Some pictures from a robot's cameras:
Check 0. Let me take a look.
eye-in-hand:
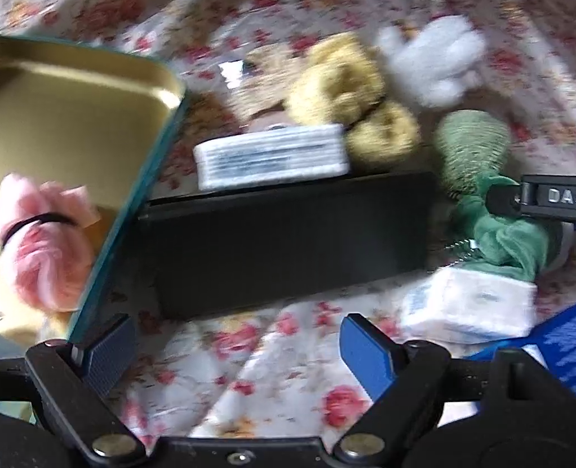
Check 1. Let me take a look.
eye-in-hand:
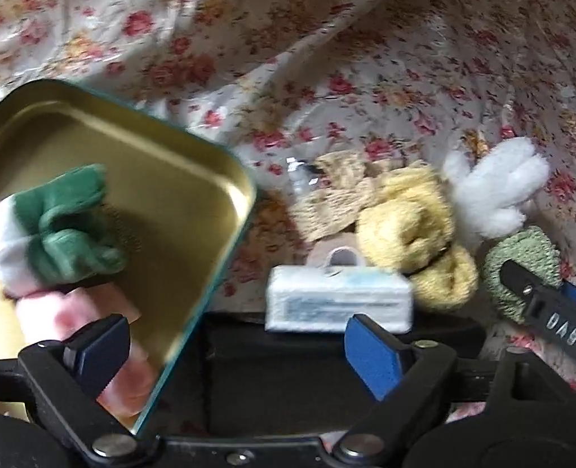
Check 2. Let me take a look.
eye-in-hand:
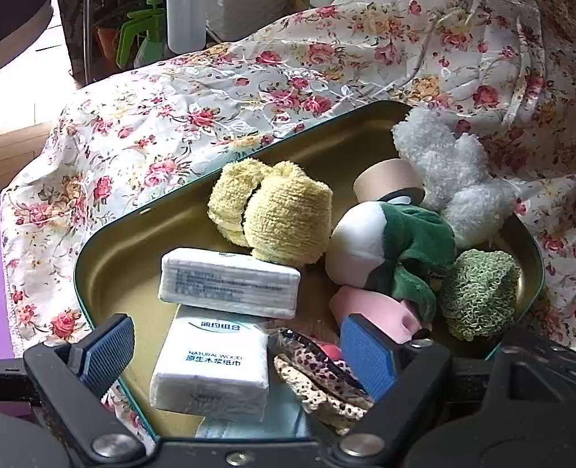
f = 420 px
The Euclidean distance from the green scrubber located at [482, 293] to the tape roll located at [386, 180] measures 10.1 cm.
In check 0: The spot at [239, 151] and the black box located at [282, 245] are 5.4 cm apart.
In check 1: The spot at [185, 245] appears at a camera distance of 26.7 cm.
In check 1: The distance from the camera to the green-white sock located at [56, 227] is 19.7 cm.
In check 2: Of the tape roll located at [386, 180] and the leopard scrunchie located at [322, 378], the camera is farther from the tape roll.
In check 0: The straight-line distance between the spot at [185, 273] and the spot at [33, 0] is 30.8 cm.
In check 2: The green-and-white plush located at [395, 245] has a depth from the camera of 24.9 cm.
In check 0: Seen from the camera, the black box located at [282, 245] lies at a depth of 22.1 cm.
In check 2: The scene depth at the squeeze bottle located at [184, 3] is 54.5 cm.
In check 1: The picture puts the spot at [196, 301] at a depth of 25.0 cm.
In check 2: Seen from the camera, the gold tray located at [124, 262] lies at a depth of 26.4 cm.
